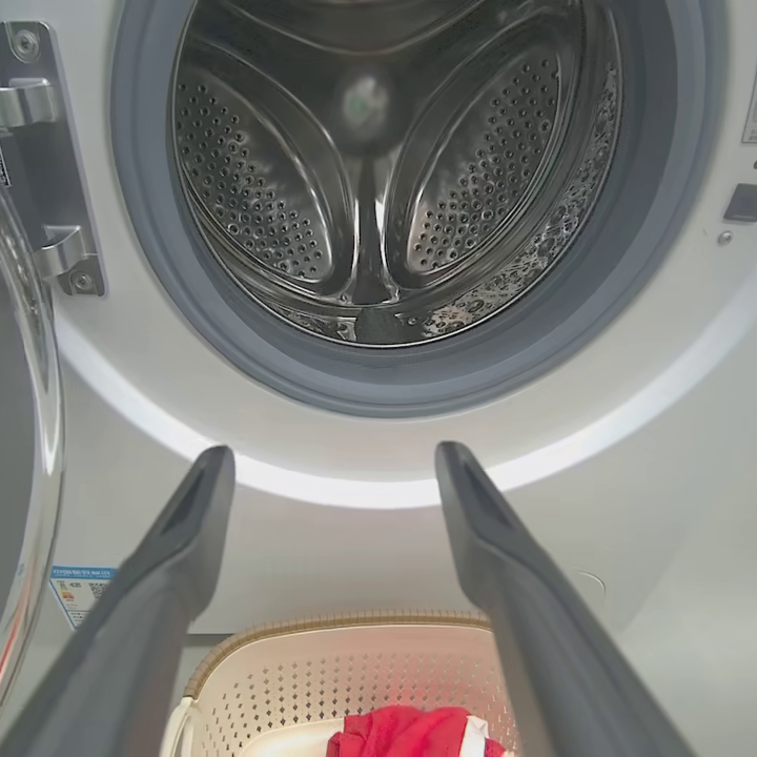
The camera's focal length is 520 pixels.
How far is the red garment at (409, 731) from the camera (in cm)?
37.6
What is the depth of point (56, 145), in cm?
25.4
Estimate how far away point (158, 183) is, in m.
0.273
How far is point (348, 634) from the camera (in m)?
0.397
